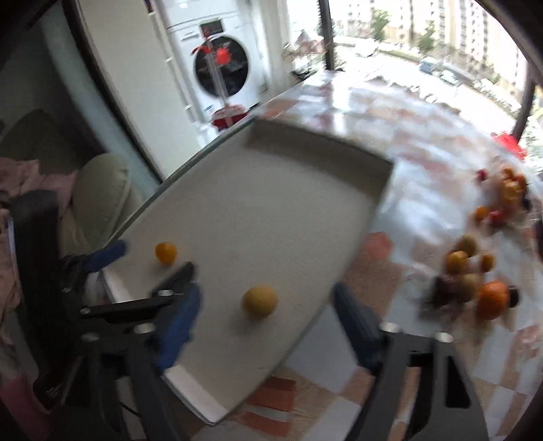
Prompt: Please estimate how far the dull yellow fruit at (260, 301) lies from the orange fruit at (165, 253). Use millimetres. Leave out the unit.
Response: 106

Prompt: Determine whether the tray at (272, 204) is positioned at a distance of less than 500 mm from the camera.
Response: Yes.

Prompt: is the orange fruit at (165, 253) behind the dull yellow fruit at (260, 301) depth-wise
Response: Yes.

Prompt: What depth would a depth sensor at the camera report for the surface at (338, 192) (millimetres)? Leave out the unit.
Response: 214

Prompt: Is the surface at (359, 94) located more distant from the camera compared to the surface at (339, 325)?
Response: Yes.

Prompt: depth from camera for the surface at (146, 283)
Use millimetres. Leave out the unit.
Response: 188

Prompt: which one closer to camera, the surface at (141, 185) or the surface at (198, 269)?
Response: surface at (198, 269)

